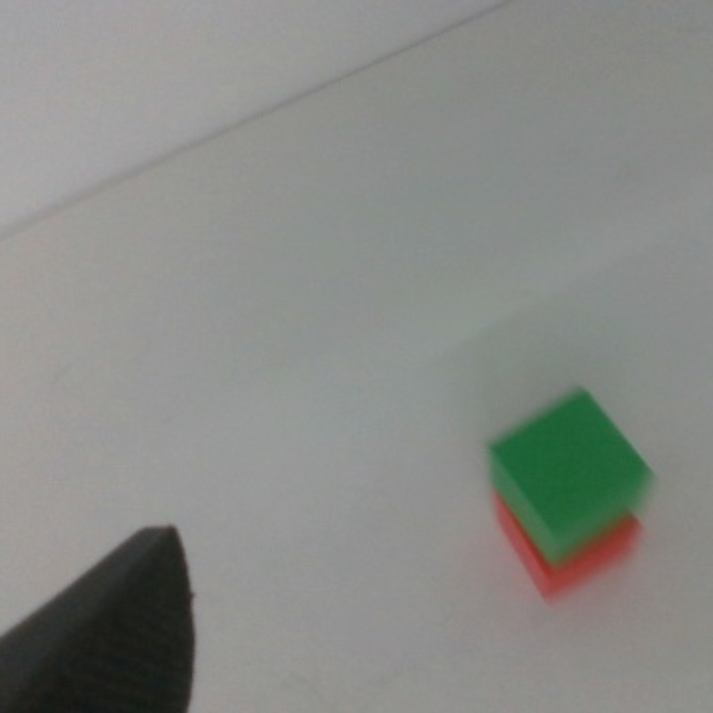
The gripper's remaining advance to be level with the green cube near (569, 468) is 23.0 cm.
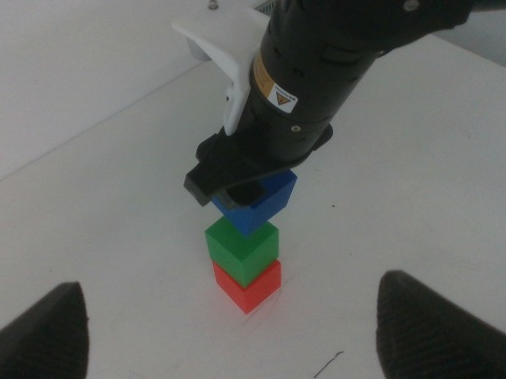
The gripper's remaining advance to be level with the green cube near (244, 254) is 28.8 cm.
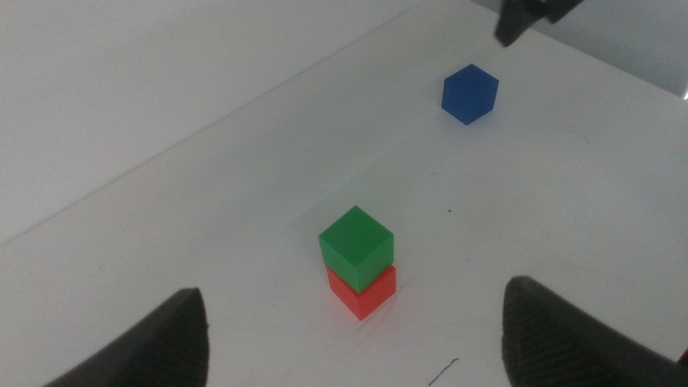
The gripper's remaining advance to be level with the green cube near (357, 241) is 30.6 cm.
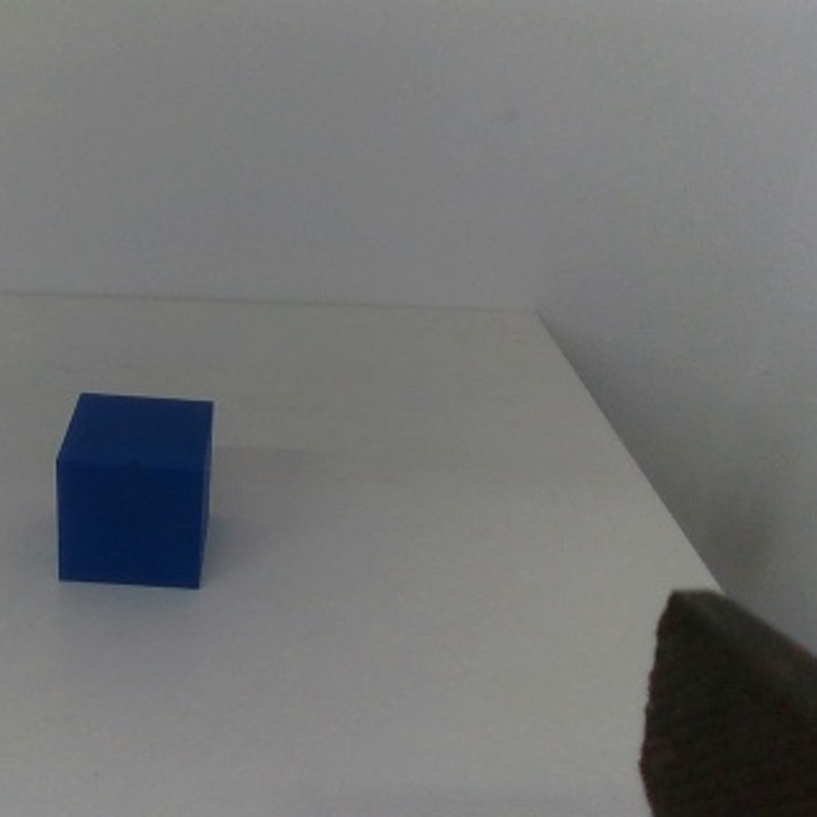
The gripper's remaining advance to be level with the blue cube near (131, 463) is 25.5 cm.
